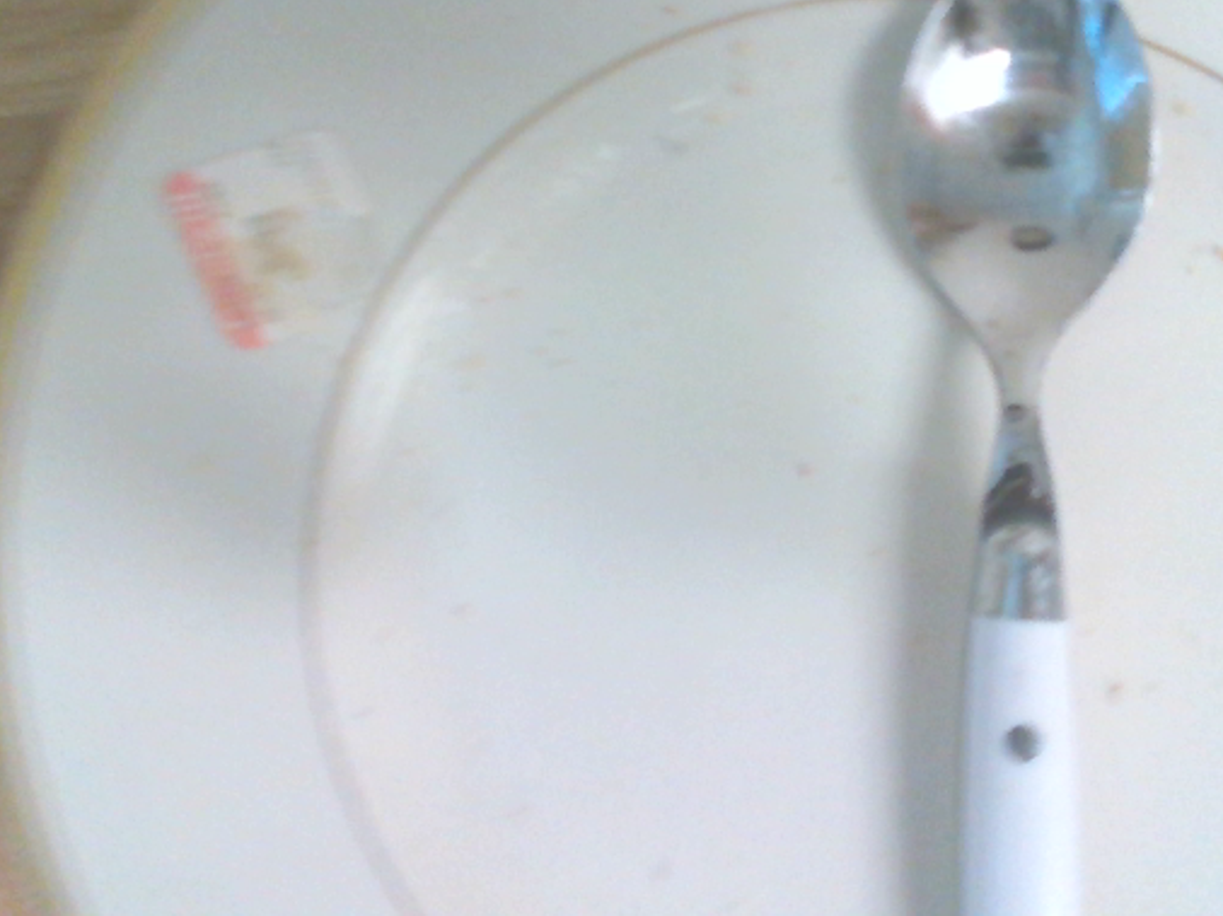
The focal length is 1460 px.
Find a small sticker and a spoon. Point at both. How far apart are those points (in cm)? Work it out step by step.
Small sticker: at (276, 242), depth ≈ 21.8 cm
Spoon: at (1023, 242), depth ≈ 21.4 cm
Gap in the image plane ≈ 11.0 cm
Depth gap = 21.8 − 21.4 = 0.4 cm
Straight-line distance = √(gap in the image plane² + depth gap²) = √(11.0² + 0.4²) = 11.0 cm
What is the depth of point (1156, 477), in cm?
21.6
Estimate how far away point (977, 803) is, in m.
0.21
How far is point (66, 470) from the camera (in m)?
0.21
